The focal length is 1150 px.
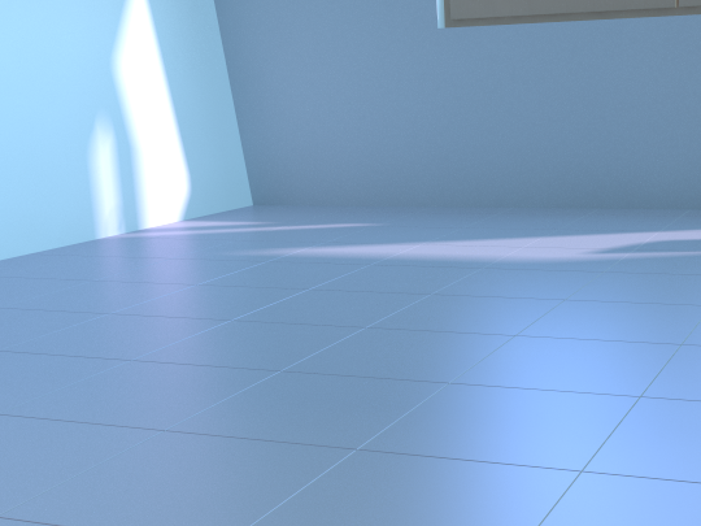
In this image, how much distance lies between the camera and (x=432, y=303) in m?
2.83

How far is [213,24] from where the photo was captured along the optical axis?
505 cm

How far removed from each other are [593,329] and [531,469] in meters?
0.89

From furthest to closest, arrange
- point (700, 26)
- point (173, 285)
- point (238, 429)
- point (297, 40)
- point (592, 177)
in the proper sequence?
point (297, 40)
point (592, 177)
point (700, 26)
point (173, 285)
point (238, 429)

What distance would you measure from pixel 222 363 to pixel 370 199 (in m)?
2.63

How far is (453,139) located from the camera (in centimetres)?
470

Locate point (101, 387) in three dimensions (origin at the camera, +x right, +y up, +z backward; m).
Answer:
(-0.47, -0.24, -2.21)

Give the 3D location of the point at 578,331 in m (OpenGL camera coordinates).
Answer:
(0.49, -0.15, -2.44)

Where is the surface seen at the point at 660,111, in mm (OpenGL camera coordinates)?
(1165, 572, -4309)

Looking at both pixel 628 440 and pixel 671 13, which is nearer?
pixel 628 440

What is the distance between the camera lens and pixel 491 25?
4625mm

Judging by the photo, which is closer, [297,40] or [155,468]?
[155,468]

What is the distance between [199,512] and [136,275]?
198cm

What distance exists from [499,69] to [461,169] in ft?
1.40

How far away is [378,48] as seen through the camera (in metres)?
4.77

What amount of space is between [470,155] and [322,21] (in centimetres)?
84

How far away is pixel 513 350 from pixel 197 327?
2.55 ft

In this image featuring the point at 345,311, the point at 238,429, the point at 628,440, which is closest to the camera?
the point at 628,440

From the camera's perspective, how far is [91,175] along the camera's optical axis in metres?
4.27

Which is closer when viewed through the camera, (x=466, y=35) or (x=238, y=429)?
(x=238, y=429)

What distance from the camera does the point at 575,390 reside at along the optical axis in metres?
2.00

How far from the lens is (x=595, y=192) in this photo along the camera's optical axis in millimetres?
4473

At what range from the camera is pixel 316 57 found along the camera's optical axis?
4908 millimetres
